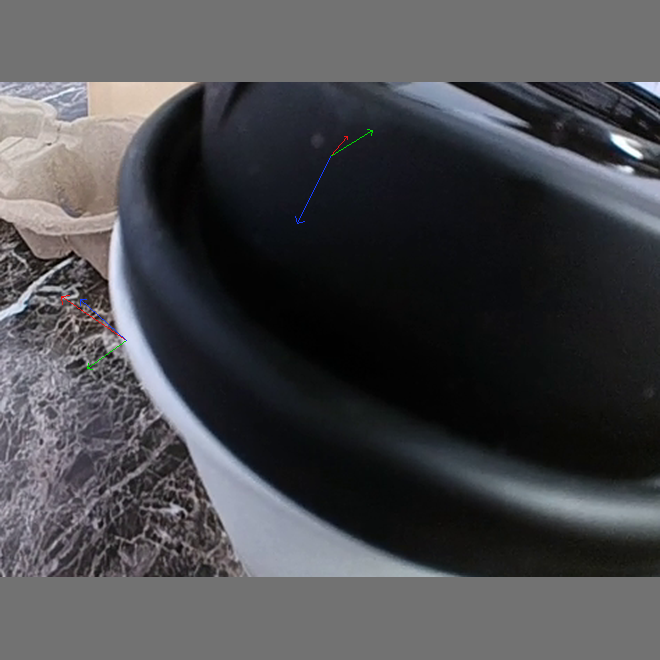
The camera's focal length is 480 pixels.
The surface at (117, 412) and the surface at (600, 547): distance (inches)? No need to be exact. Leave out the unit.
6
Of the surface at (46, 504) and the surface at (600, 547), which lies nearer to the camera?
surface at (600, 547)
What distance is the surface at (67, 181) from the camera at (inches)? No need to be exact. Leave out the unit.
8
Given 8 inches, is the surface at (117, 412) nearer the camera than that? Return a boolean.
True
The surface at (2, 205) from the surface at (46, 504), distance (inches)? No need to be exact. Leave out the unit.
4
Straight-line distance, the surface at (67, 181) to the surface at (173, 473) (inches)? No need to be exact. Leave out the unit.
6
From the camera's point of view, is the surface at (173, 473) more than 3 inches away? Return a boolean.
True
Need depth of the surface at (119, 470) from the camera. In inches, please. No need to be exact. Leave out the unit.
5
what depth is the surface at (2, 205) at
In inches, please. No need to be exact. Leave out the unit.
6
